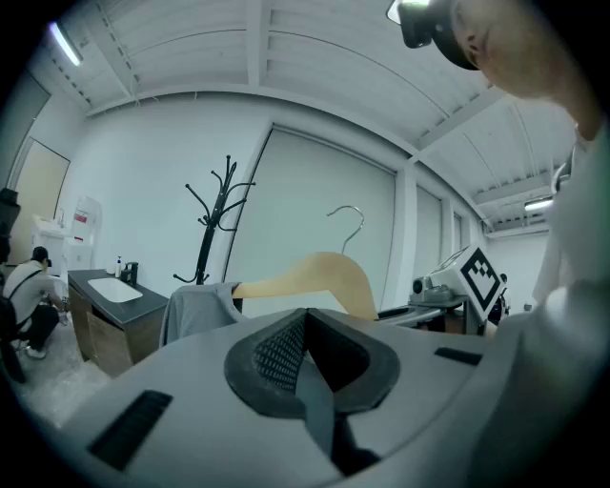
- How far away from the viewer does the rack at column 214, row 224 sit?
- About 70.5 cm.
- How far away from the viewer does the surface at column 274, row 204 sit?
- About 123.6 cm.
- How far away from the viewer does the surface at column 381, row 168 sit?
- About 151.2 cm.
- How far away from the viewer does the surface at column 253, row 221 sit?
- About 118.9 cm.
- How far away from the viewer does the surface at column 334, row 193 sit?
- About 136.1 cm.
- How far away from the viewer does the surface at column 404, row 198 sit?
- About 139.5 cm.
